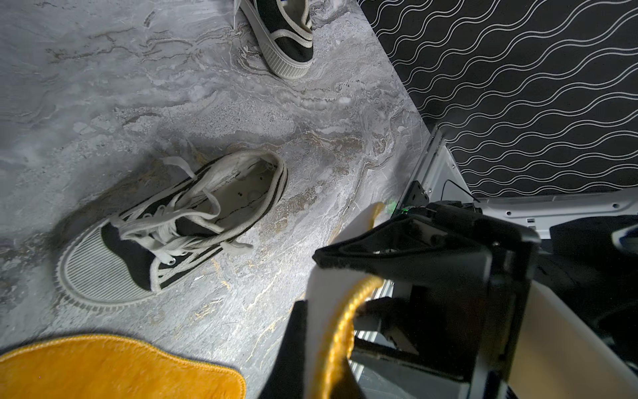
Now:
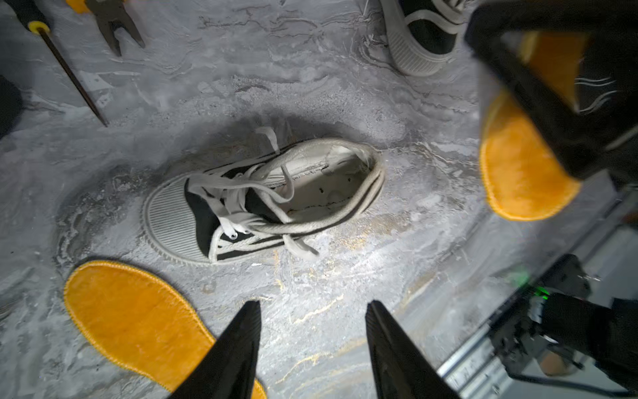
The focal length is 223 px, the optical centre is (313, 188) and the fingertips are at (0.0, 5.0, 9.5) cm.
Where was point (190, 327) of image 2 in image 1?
[151, 360]
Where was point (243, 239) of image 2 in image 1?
[182, 260]
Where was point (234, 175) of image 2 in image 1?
[156, 209]
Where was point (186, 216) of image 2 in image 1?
[115, 263]
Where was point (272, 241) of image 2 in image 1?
[210, 252]
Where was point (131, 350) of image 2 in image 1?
out of view
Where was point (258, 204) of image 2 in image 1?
[190, 227]
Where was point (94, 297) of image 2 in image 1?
[19, 390]
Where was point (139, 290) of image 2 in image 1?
[78, 356]
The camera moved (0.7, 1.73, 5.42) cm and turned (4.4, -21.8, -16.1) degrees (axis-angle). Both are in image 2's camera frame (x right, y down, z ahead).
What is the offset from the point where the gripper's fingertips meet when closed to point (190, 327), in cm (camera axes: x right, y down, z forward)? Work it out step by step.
Same point in image 1: (151, 360)
Lens distortion: small, but non-square pixels can throw off triangulation
Depth ≈ 22.6 cm
Right of the camera ≈ -12.5 cm
Down from the camera ≈ 13.2 cm
From the fingertips = (right, down, depth) - fingertips = (-12.5, 13.2, 22.6) - (0.0, 5.0, 9.5) = (-12.5, 8.2, 13.1) cm
Would the fingertips close on that exact spot? no
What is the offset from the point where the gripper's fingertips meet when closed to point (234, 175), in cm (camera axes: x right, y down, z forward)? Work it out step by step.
Same point in image 1: (156, 209)
Lens distortion: small
Corrected for the turn = (156, 209) rotated by (-4.4, 21.8, 16.1) degrees = (257, 195)
Parallax in x = 257 - 234 = 23 px
Pixels from centre = 257 - 313 = -56 px
Depth = (focal length × move right - pixels from centre × move ahead) / parallax = (223 × 0.7 - (-56) × 5.42) / 23 = (156.1 - (-303.52)) / 23 = 459.62 / 23 = 20.0 cm
Right of the camera = (x - centre x) × depth / focal length = (234 - 313) × 20.0 / 223 = -7.1 cm
Down from the camera = (y - centre y) × depth / focal length = (175 - 188) × 20.0 / 223 = -1.2 cm
From the fingertips = (right, down, depth) - fingertips = (-7.1, -1.2, 20.0) - (0.0, 5.0, 9.5) = (-7.1, -6.2, 10.5) cm
Would the fingertips close on that exact spot? no
